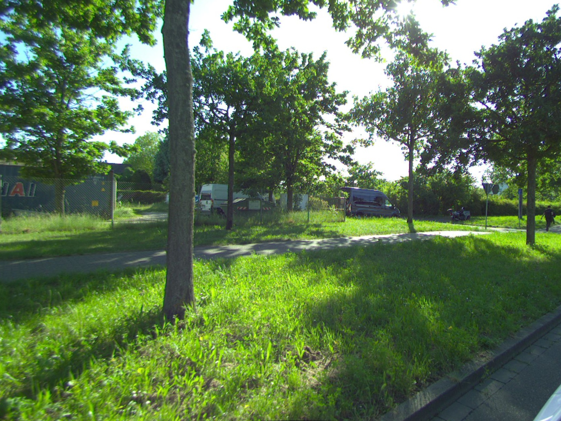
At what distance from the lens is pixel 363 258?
8.13 m

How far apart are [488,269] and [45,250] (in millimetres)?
9482

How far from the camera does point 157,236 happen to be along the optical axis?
1033cm

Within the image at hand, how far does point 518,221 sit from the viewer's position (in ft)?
93.8

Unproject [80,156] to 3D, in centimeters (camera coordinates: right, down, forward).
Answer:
(-778, -201, 1397)

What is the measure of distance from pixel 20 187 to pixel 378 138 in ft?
66.9

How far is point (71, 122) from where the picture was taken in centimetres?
1278

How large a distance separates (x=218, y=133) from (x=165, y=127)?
6.14ft

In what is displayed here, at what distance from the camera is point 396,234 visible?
13.5 metres

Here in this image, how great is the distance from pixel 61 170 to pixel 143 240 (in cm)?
694

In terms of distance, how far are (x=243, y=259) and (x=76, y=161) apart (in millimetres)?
10846

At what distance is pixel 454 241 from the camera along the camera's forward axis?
1107 cm

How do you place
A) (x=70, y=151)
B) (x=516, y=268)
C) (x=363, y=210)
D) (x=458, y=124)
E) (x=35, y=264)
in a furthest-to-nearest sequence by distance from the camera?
(x=363, y=210) → (x=70, y=151) → (x=458, y=124) → (x=516, y=268) → (x=35, y=264)

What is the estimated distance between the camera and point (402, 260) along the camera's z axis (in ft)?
26.2

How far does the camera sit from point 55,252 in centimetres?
775

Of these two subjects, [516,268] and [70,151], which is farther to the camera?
[70,151]

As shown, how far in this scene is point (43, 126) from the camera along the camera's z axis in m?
11.2

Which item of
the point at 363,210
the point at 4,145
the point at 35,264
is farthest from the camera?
the point at 363,210

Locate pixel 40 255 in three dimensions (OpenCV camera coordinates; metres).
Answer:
(-4.94, 0.90, 7.46)

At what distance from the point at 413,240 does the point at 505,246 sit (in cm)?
284

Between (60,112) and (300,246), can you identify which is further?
(60,112)

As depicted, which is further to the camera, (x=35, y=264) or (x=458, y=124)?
(x=458, y=124)

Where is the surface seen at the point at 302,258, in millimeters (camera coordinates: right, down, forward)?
(498, 1007, 7580)
